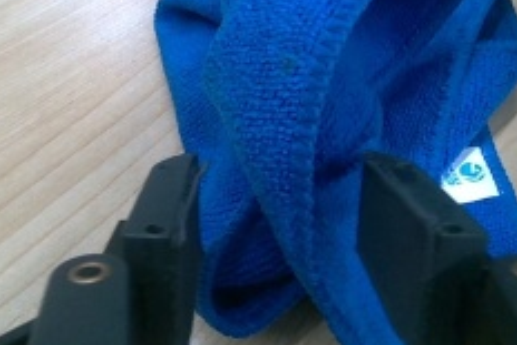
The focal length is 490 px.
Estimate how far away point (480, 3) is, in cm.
17.4
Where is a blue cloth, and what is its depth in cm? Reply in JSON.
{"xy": [415, 36], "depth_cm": 14.0}
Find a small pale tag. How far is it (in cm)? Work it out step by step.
Location: (466, 181)
Endpoints: (456, 160), (476, 200)
Apparent size = sqrt((476 - 456)^2 + (200 - 160)^2) = 45 px
Physical size ≈ 1.5 cm
Distance from the camera = focal length * physical size / apparent size = 490 * 1.5 / 45 = 16.3 cm
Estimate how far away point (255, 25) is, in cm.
8.9
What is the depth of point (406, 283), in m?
0.078
